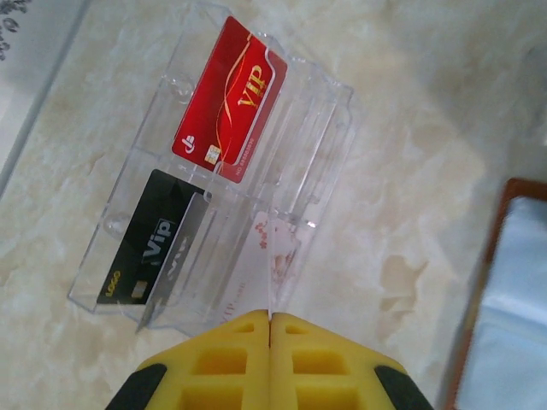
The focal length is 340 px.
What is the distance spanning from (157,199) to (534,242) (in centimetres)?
22.6

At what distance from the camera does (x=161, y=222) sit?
0.21 metres

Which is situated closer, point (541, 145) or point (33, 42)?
point (541, 145)

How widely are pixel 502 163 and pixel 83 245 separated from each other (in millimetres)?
362

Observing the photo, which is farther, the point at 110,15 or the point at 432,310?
the point at 110,15

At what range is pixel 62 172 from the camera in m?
0.36

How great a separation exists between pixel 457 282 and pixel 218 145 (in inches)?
7.04

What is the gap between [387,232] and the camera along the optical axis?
0.24 m

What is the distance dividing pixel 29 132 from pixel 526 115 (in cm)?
49.0

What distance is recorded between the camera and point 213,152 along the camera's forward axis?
21.4 centimetres

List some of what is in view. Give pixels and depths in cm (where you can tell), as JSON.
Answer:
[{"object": "ridged clear plastic tray", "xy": [325, 111]}, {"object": "pale card", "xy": [265, 256], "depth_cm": 23.2}]

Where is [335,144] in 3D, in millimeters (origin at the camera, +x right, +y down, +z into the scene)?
(53, -49, 262)

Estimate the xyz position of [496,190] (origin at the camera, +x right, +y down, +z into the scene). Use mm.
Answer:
(151, -12, 219)

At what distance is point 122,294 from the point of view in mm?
202

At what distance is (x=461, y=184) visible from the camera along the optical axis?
0.23m

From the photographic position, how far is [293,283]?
0.25m

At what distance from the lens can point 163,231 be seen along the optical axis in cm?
21.1

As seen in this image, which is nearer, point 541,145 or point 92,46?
point 541,145
